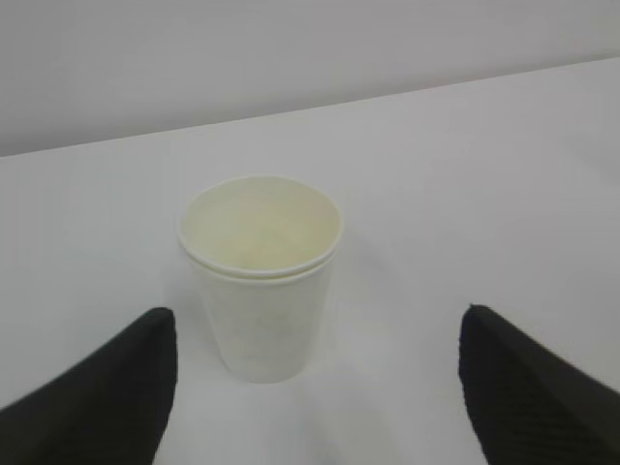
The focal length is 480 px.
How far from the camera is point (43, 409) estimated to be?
70mm

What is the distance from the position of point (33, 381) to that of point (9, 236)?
0.129 meters

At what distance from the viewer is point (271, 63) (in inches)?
18.64

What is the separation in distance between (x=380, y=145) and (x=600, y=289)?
0.689ft

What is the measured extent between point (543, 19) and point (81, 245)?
21.68 inches

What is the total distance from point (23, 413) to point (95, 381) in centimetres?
1.1

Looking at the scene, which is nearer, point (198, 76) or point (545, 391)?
point (545, 391)

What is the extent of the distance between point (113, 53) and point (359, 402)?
352 millimetres

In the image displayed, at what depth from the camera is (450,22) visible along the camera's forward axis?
51.9cm

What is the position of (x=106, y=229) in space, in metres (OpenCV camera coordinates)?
(-0.142, 0.009, 0.334)

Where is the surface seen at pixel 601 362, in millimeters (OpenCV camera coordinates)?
(152, 76, 251)

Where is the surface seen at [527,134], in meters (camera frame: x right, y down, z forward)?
(0.206, -0.078, 0.454)

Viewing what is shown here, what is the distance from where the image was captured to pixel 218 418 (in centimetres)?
22.3

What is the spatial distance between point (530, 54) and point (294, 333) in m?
0.530

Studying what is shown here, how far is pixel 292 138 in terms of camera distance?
0.443m

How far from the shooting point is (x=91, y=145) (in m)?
0.427

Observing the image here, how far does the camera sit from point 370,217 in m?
0.348

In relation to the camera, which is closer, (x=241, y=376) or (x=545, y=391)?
(x=545, y=391)

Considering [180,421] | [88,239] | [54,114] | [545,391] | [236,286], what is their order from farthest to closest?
[54,114] > [88,239] > [180,421] > [236,286] > [545,391]

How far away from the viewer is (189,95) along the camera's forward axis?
463mm

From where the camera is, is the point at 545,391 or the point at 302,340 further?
the point at 302,340

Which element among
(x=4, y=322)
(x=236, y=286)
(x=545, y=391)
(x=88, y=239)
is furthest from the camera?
(x=88, y=239)

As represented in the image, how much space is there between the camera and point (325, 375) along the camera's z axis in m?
0.243
